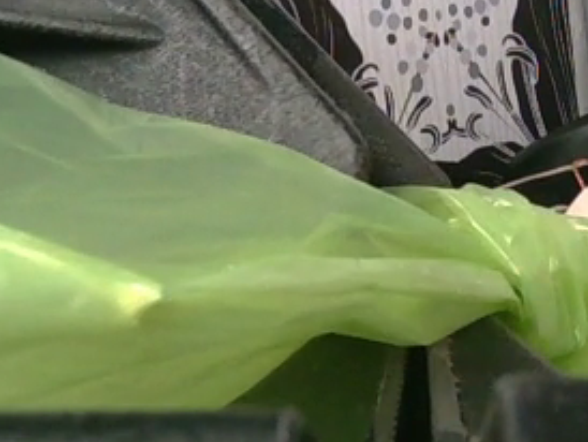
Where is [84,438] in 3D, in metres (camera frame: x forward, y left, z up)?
(0.036, 0.008, -0.009)

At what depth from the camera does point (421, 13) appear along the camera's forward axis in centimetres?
73.8

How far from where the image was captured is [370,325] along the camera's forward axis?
0.327 feet

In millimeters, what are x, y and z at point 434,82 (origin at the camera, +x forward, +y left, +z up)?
(758, -130, 128)

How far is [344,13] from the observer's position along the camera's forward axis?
0.705 meters

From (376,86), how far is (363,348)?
65.3cm

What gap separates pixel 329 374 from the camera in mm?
89

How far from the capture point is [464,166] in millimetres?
790

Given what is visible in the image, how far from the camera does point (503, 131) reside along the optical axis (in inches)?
31.66

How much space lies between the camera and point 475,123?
786 mm

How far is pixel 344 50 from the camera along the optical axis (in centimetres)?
71.2

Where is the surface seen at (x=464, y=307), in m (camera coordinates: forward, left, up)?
(0.103, -0.021, -0.011)

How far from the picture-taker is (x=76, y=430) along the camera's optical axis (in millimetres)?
37
